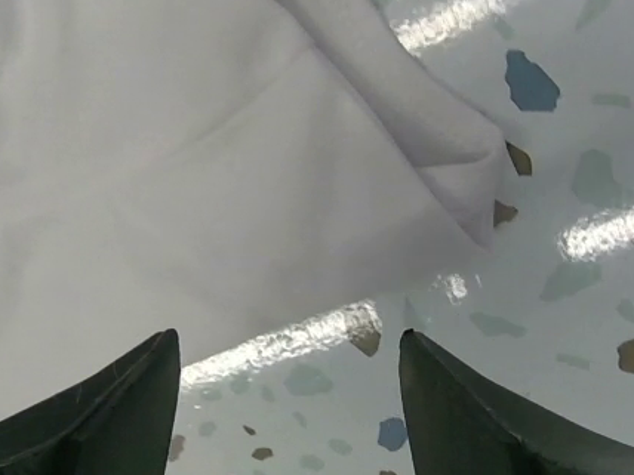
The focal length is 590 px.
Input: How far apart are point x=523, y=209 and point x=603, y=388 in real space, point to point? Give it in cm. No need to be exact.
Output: Looks like 7 centimeters.
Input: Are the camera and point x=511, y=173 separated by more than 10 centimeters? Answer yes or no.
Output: yes
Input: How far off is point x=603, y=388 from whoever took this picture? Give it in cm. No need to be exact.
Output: It's 20 centimeters away.
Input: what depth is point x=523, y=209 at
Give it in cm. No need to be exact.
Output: Maybe 19 centimeters.
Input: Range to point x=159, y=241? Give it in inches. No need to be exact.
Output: Somewhere near 9 inches.
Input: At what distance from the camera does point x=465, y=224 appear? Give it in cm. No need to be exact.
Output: About 20 centimeters.
